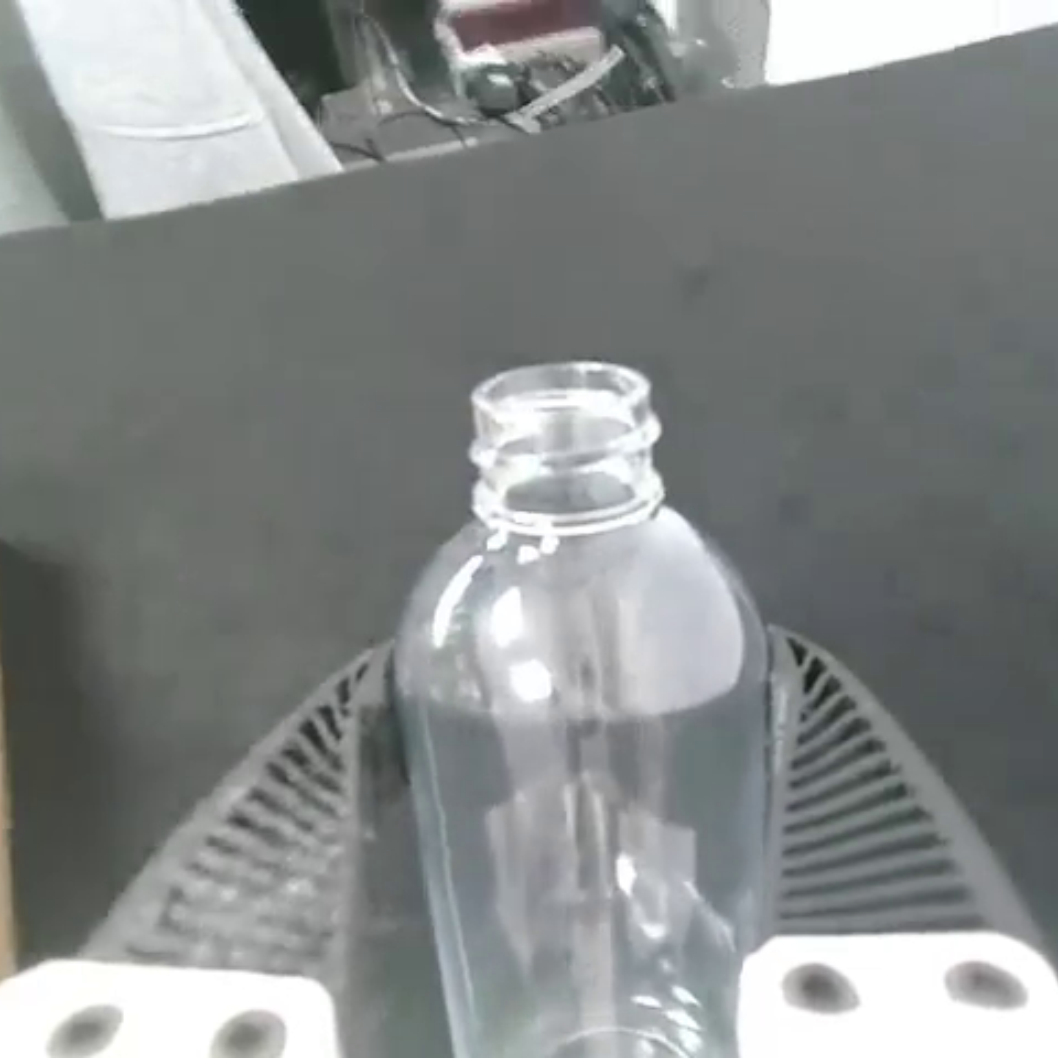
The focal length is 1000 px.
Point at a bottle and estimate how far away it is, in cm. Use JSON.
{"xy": [580, 682], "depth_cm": 10.8}
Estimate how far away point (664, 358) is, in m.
0.326
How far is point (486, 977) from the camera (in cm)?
12.0
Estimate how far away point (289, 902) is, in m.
0.092
